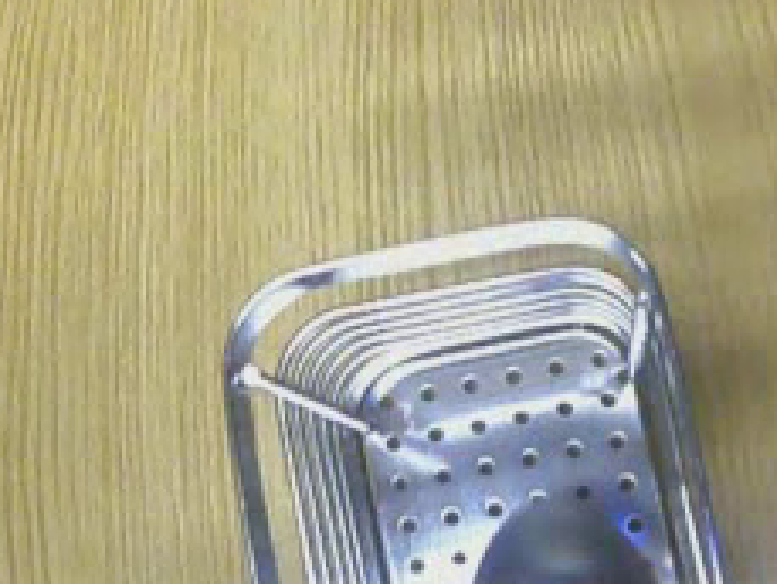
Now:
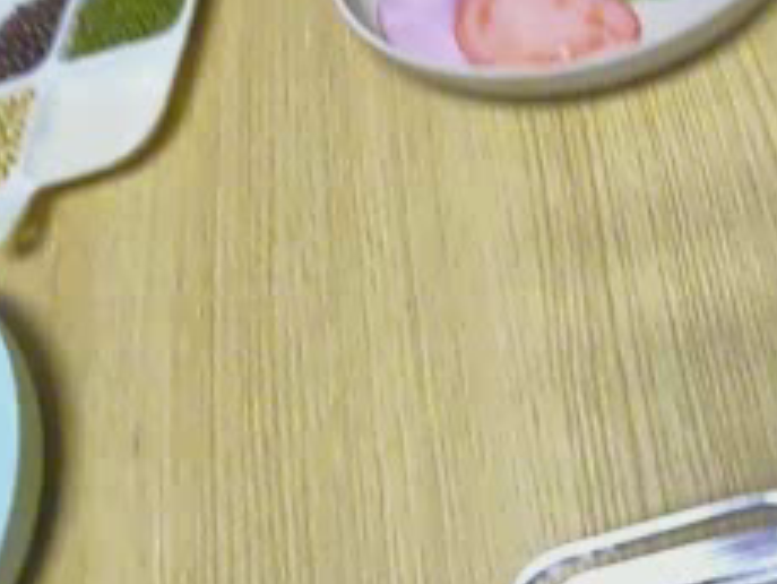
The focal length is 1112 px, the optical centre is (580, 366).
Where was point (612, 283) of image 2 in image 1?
[425, 7]
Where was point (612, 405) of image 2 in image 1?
[405, 133]
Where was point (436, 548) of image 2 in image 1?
[190, 278]
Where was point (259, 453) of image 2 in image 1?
[11, 177]
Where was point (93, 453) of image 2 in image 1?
out of view
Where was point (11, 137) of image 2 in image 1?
out of view
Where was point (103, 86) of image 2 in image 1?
out of view
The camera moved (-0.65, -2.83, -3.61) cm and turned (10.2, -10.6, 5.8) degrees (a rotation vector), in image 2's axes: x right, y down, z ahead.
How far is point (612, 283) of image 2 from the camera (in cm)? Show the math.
In image 1: (425, 7)
Lens distortion: too large to triangulate
Estimated depth ~ 36.2 cm
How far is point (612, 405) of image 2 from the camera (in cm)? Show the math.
In image 1: (405, 133)
Lens distortion: too large to triangulate
Estimated depth ~ 34.6 cm
